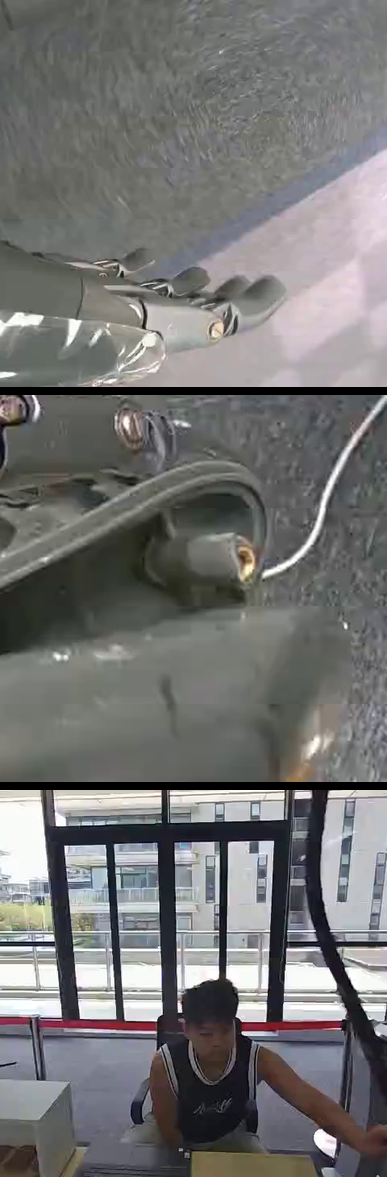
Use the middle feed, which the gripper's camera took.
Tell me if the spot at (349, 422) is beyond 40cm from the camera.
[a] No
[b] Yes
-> b
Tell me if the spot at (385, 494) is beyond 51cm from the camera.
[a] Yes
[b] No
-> a
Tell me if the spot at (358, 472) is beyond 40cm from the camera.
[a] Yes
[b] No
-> a
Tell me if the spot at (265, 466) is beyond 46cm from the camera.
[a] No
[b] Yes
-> b
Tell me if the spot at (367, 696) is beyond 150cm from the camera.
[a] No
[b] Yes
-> a
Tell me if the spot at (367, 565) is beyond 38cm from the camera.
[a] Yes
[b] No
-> a
